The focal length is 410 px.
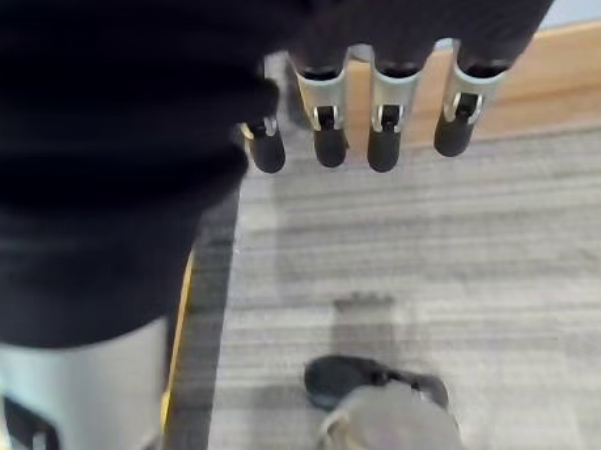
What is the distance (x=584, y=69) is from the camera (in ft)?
1.661

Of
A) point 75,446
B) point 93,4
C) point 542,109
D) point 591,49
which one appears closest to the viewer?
point 93,4

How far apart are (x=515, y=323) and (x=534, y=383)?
73mm

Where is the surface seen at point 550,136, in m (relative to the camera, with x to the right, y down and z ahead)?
(0.371, -0.131, 0.588)

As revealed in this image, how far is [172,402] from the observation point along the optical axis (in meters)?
0.612

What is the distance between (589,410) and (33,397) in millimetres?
589

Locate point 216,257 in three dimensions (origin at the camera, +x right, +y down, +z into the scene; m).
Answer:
(-0.132, 0.050, 0.666)

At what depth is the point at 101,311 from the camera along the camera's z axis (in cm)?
6.4

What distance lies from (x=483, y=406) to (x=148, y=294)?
21.43 inches

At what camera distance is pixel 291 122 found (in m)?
0.698

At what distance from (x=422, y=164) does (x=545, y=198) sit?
0.584 ft

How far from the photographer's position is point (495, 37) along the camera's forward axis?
86 millimetres

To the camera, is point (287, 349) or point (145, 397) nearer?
point (145, 397)

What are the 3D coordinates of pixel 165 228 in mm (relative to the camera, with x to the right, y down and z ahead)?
(-20, 0, 65)

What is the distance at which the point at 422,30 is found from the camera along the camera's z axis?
85mm

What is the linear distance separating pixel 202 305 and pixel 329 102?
0.558 metres

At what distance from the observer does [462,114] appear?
5.70 inches

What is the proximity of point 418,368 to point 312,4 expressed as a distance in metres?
0.544

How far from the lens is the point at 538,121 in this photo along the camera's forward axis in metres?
0.601

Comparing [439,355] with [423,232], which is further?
[423,232]

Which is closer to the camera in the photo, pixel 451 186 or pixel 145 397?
pixel 145 397

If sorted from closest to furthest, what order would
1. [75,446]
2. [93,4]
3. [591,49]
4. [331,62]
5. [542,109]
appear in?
[93,4]
[75,446]
[331,62]
[591,49]
[542,109]

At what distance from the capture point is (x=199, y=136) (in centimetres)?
6.2
